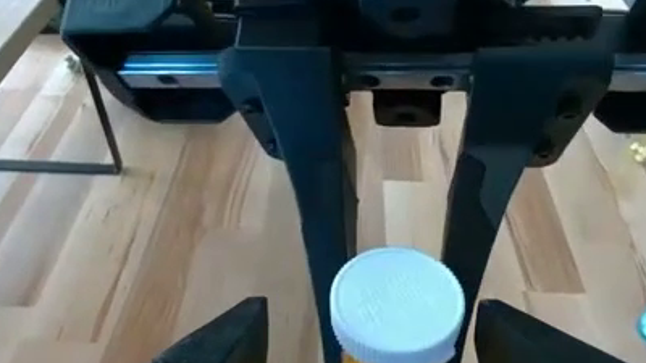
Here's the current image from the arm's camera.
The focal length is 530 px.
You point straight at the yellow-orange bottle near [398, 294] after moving 0.2 centimetres to the right and 1.0 centimetres up.
